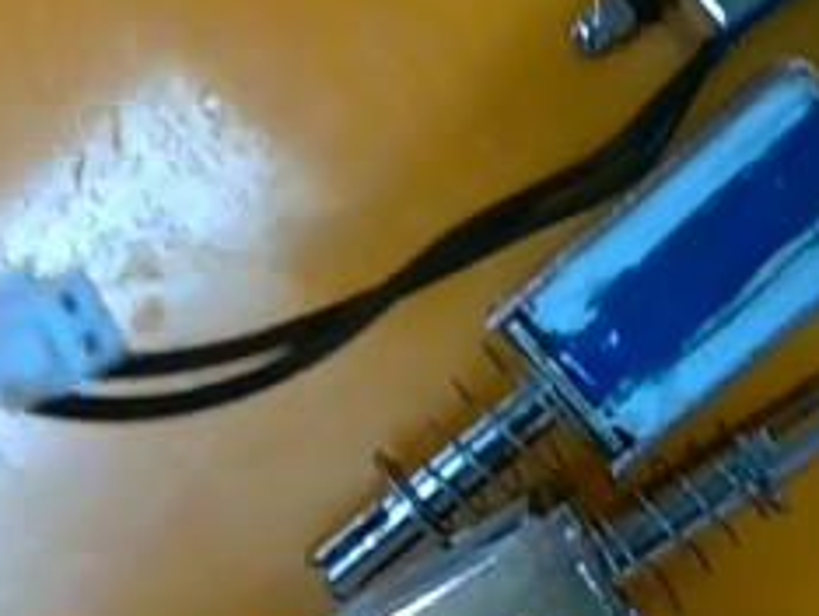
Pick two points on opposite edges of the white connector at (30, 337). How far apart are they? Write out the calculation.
Actual size: about 1.1 cm
Edge pixels: (2, 281), (58, 394)
Apparent size = sqrt((58 - 2)^2 + (394 - 281)^2) = 126 px
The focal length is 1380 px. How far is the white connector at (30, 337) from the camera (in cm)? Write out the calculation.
Distance = focal length * actual size / apparent size = 1380 * 1.1 / 126 = 12.0 cm
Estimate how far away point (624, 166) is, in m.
0.109
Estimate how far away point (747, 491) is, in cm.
10.6
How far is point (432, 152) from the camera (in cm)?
11.6
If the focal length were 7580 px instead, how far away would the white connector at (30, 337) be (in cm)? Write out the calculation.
Distance = focal length * actual size / apparent size = 7580 * 1.1 / 126 = 66.2 cm
